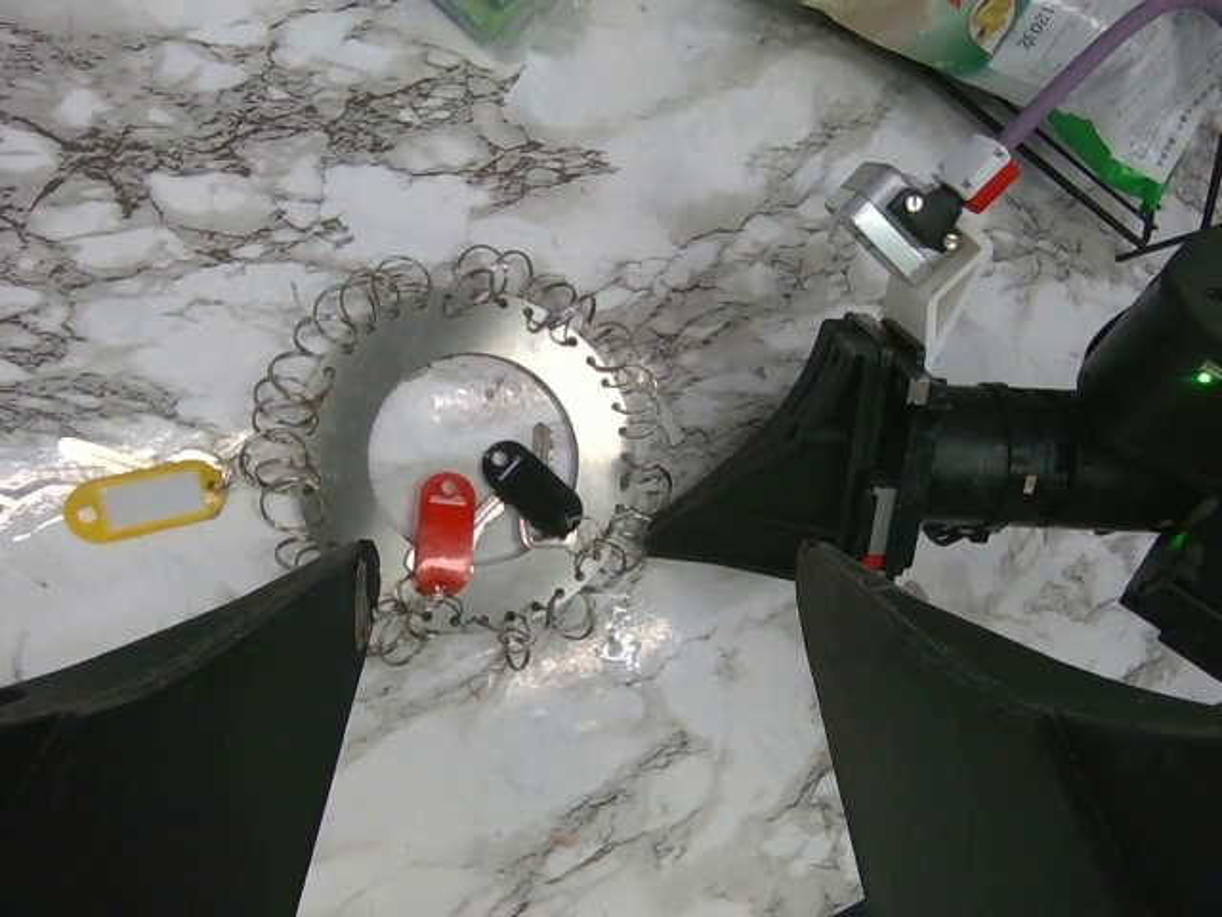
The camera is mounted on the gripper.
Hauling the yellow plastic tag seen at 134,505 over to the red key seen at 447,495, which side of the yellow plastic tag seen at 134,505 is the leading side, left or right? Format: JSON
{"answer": "right"}

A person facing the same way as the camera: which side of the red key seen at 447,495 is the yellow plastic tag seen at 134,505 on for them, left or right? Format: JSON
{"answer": "left"}

